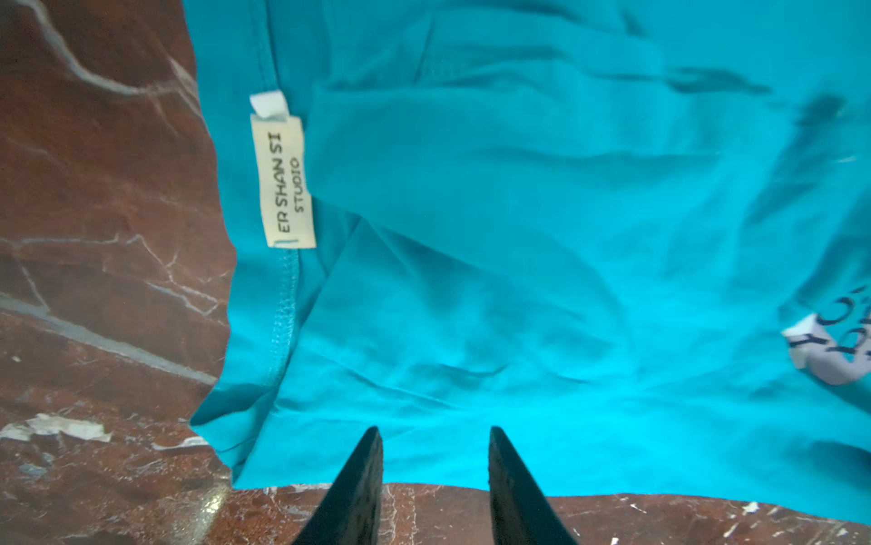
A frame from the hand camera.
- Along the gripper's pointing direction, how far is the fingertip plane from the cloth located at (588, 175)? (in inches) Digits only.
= 1.2
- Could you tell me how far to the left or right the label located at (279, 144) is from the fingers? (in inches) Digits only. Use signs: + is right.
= -1.8
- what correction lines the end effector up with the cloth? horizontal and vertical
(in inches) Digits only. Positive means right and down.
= [+1.9, -2.8]
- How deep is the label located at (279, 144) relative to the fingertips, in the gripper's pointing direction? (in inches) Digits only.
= 1.6
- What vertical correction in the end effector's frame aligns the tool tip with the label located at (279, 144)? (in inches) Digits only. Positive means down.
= -3.1
